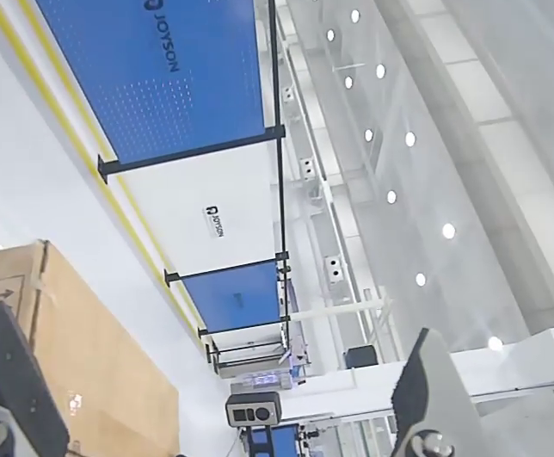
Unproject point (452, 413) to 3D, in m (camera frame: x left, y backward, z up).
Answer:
(-0.041, -0.094, -0.042)

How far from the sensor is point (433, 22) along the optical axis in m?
7.251

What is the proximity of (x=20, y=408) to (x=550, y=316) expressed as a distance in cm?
637.3

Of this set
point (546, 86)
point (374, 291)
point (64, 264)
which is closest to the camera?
point (64, 264)

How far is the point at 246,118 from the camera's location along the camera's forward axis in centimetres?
250.1

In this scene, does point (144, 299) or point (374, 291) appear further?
point (374, 291)

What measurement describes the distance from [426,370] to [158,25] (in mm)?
2231

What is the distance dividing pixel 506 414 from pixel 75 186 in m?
6.360

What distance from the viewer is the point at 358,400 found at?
18.115 feet

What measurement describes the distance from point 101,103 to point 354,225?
243.97 inches

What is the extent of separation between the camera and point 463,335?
6.190m

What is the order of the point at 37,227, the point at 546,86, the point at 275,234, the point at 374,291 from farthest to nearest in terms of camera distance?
1. the point at 374,291
2. the point at 546,86
3. the point at 275,234
4. the point at 37,227

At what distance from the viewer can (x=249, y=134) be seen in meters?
2.586

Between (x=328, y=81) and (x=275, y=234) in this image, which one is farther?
(x=328, y=81)

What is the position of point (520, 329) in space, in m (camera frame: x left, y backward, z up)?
(-3.147, -5.548, -1.306)

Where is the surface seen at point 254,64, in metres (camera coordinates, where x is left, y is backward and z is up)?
(0.124, -2.255, 0.810)

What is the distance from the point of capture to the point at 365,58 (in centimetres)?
877.7

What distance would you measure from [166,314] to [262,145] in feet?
5.794

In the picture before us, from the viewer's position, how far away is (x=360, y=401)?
5519mm

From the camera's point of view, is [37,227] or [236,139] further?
[236,139]

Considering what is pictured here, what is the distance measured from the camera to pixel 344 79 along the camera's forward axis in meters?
9.036

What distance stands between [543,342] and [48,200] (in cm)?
532.0

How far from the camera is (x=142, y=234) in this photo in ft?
10.412
